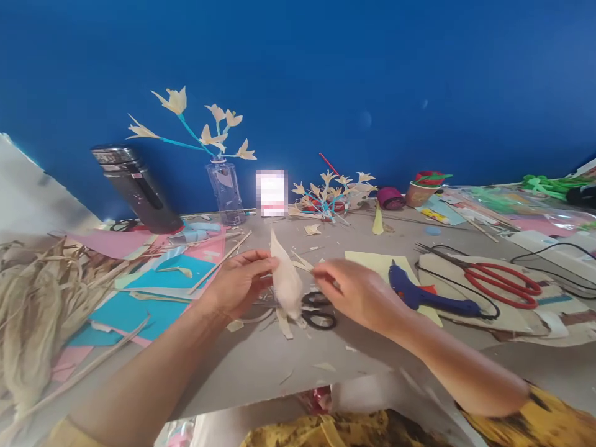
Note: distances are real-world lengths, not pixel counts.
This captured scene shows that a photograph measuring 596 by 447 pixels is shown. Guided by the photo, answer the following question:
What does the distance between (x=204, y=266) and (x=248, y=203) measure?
0.224 m

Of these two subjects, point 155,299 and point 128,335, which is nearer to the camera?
point 128,335

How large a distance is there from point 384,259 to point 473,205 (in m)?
0.451

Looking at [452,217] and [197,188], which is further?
[452,217]

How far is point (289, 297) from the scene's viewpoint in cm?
27.3

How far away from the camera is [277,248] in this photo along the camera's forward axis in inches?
11.14

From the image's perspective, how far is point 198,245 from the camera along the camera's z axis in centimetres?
43.2

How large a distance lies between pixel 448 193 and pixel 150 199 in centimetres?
88.4

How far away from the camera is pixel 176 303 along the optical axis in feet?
1.020

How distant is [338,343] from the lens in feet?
0.953

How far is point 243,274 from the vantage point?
228mm

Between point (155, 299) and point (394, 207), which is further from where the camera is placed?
point (394, 207)

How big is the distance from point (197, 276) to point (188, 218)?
0.846 ft

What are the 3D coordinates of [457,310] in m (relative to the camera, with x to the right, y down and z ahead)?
(0.243, 0.177, 0.332)

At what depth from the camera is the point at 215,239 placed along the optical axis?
0.454m

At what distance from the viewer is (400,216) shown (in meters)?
0.596

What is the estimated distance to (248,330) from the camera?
0.292 meters

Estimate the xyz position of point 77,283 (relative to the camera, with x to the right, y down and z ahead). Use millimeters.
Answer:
(-364, 132, 287)

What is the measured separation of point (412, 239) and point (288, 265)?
375 millimetres

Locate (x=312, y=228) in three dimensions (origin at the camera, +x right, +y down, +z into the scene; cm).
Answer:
(3.5, 1.7, 50.6)

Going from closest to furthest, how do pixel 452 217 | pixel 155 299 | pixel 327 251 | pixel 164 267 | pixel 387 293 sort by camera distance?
1. pixel 387 293
2. pixel 155 299
3. pixel 164 267
4. pixel 327 251
5. pixel 452 217

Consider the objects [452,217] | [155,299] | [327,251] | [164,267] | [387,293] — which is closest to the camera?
[387,293]

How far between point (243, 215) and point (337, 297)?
1.235 feet
